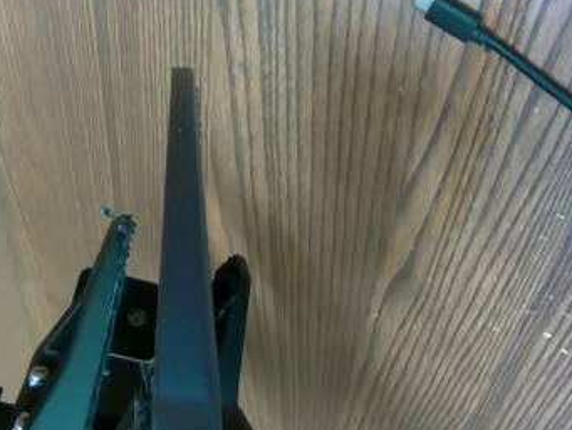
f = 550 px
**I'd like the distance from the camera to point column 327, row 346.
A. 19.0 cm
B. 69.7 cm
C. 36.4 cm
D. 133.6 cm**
C

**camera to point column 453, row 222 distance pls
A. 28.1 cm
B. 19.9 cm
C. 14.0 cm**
A

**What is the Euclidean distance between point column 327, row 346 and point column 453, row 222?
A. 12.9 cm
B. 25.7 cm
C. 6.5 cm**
A

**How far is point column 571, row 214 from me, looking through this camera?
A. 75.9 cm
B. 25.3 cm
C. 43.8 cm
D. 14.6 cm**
B

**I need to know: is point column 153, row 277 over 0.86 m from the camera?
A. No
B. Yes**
A

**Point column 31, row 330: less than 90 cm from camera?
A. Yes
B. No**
A

